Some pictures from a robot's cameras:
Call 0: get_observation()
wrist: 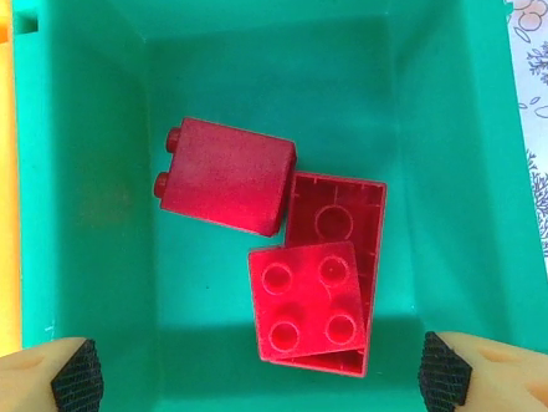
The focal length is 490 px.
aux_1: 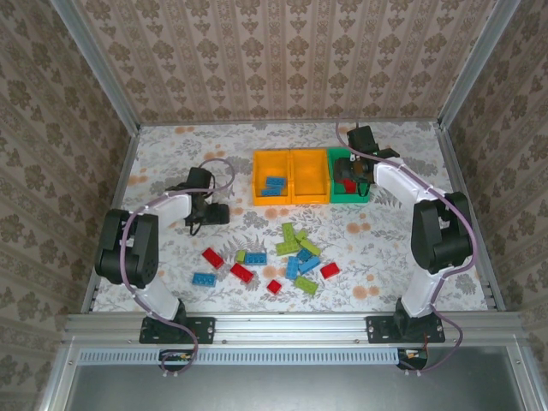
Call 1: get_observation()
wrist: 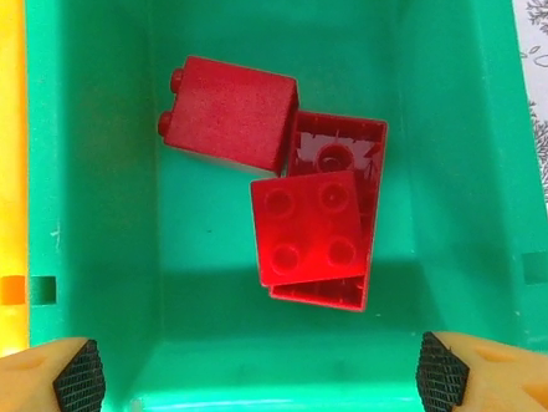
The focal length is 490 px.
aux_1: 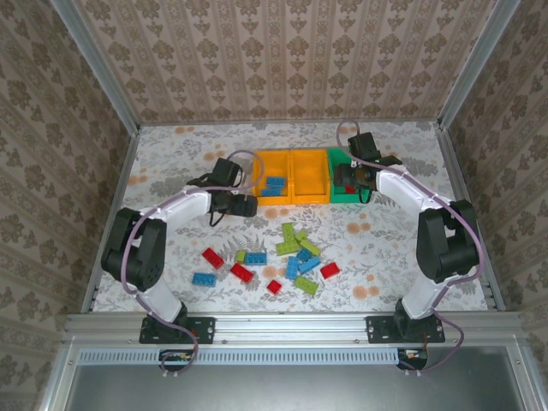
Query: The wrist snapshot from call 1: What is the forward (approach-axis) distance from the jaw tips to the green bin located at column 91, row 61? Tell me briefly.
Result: About 74 mm, forward only.
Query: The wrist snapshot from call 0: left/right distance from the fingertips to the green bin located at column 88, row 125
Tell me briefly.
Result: Roughly 49 mm to the left.
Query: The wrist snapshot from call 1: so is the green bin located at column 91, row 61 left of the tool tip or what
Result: yes
